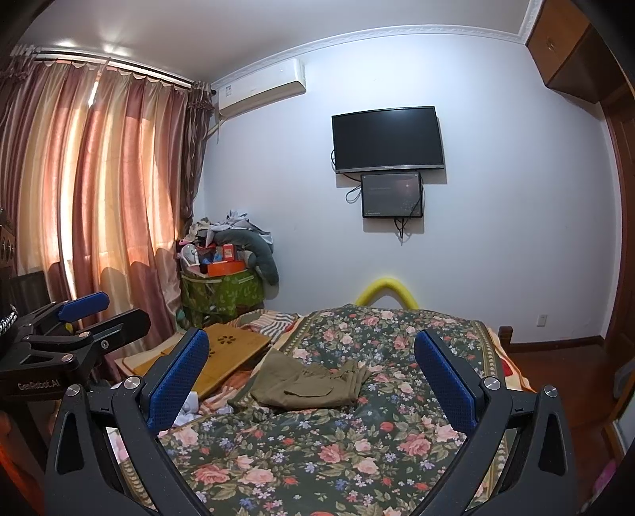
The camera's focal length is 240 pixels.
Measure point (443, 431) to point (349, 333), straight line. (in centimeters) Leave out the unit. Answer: 54
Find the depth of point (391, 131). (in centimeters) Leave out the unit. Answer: 138
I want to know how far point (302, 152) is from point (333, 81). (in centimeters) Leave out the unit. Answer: 65
